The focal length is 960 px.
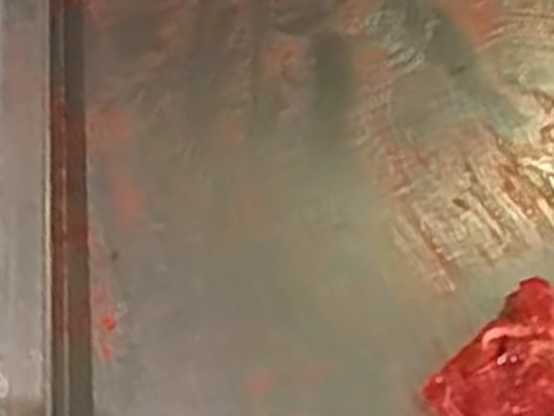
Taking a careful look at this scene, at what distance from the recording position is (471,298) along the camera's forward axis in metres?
0.644

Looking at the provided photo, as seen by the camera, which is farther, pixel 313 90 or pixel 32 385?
pixel 313 90

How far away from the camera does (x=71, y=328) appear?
1.917 ft

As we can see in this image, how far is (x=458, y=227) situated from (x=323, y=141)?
0.109m

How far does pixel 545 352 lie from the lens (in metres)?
0.576

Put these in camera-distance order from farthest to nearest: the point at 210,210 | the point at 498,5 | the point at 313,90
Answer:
1. the point at 498,5
2. the point at 313,90
3. the point at 210,210

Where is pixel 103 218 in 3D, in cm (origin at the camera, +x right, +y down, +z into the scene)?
(-11.3, 0.7, 62.1)

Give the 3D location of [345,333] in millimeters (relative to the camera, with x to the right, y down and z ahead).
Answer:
(42, 77, 610)

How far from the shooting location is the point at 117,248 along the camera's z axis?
61.3cm

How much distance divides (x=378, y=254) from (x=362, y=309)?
44 mm

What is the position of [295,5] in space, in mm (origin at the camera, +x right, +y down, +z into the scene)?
(14, -156, 746)

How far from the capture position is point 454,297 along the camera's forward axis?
64.2 cm

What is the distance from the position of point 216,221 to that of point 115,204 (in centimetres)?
6.8

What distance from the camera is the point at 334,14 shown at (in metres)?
0.754

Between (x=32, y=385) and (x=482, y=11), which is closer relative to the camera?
(x=32, y=385)

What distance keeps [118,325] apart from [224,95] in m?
0.194

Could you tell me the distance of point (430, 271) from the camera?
647mm

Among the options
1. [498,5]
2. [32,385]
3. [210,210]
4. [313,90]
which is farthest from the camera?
[498,5]

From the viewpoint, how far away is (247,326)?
60.5 cm

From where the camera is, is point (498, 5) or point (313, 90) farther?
point (498, 5)

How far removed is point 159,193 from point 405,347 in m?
0.185

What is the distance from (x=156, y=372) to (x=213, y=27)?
275 mm

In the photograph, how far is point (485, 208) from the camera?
2.244 feet
